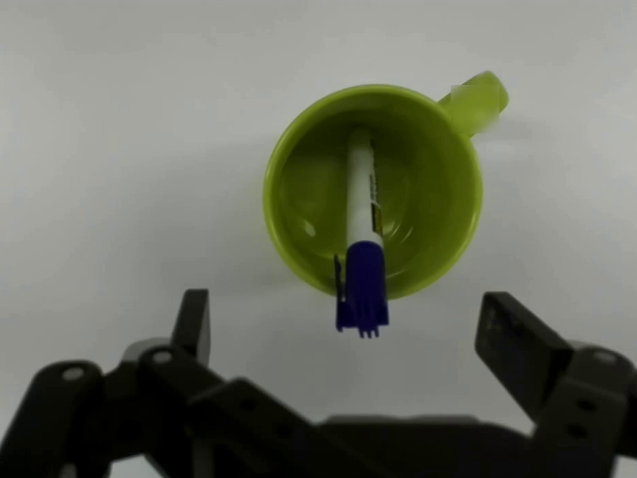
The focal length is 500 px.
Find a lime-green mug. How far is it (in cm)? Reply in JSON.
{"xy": [422, 129], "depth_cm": 22.2}
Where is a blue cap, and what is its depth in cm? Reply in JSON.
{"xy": [361, 313], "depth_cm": 18.6}
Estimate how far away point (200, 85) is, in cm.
29.1
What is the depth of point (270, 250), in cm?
30.0
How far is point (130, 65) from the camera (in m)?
0.291
